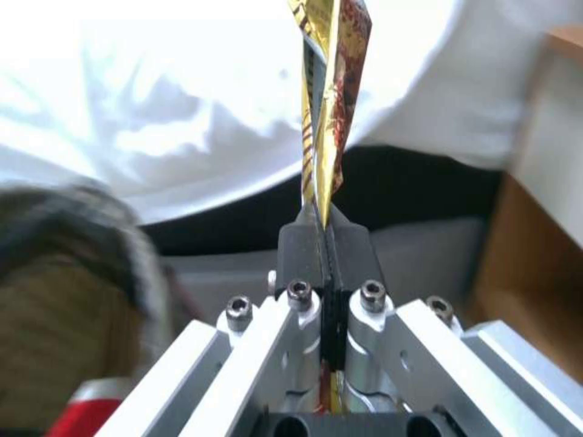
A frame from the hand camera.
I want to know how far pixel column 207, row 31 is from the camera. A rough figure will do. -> It's roughly 33 centimetres from the lens.
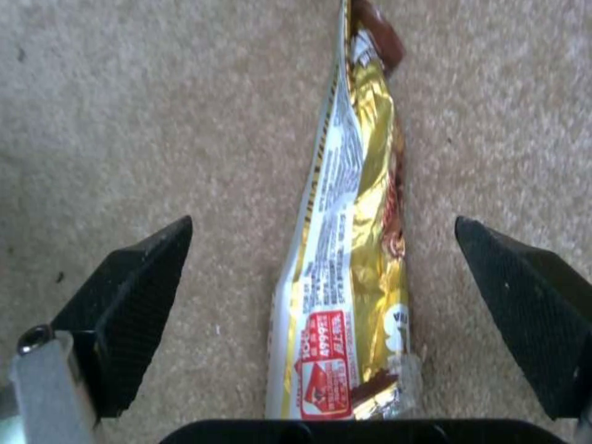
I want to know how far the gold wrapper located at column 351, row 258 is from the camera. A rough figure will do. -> It's roughly 13 centimetres from the lens.
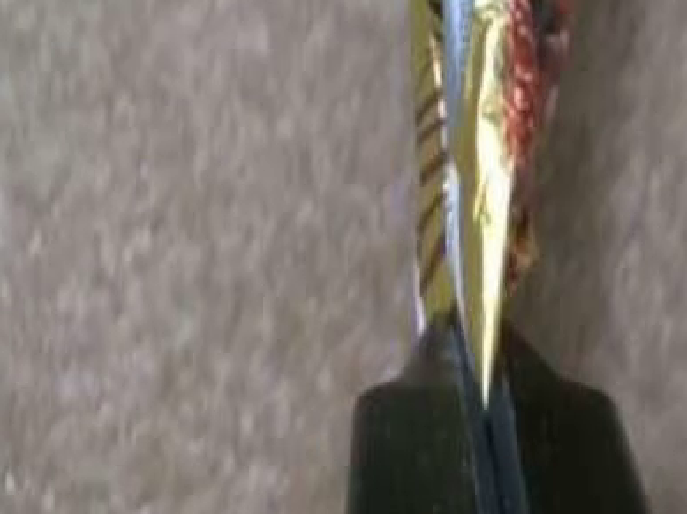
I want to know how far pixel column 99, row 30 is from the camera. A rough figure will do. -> It's roughly 17 centimetres from the lens.
